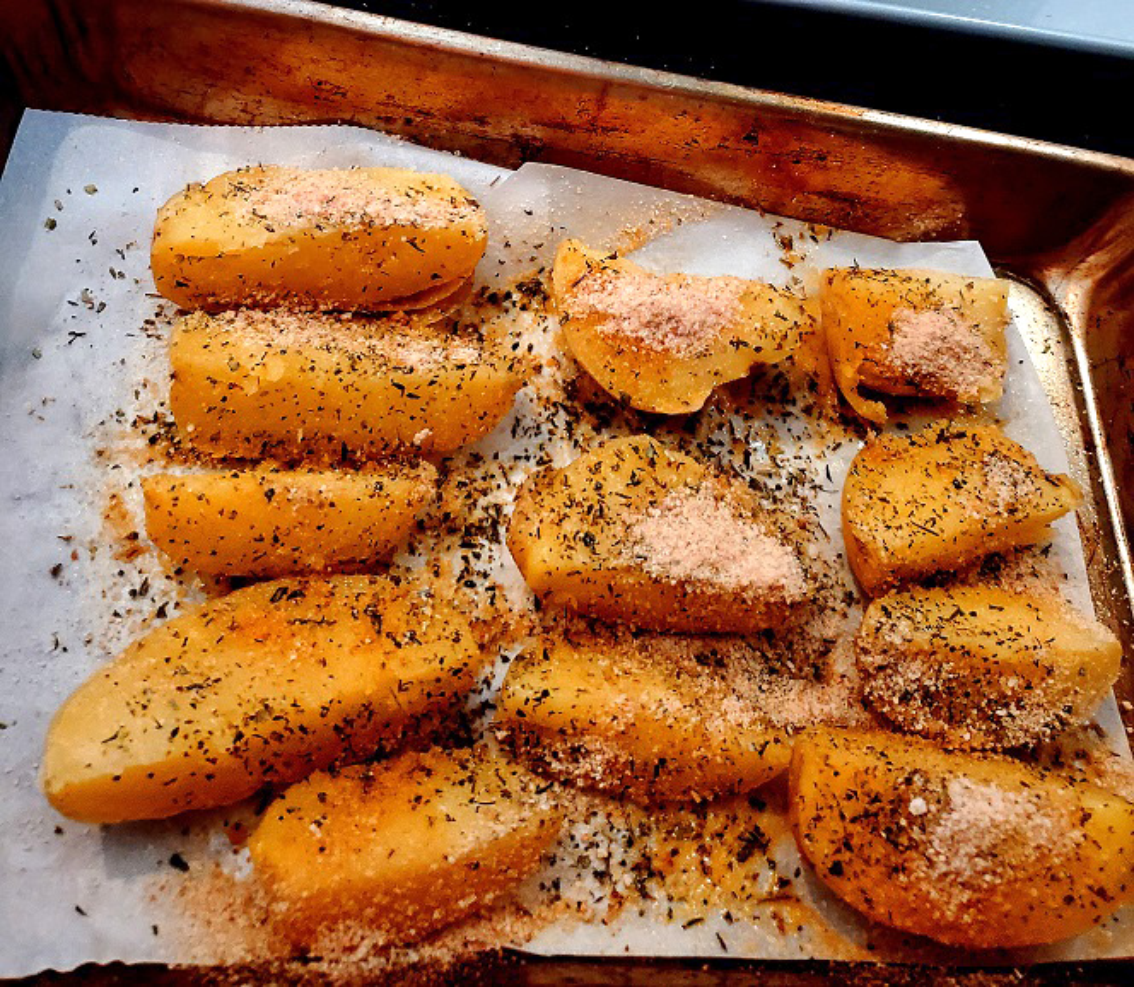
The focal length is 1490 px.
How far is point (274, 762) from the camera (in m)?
0.30
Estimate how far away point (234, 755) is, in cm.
29.5
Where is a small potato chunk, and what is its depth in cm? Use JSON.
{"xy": [255, 695], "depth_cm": 29.6}
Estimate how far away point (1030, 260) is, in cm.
39.8
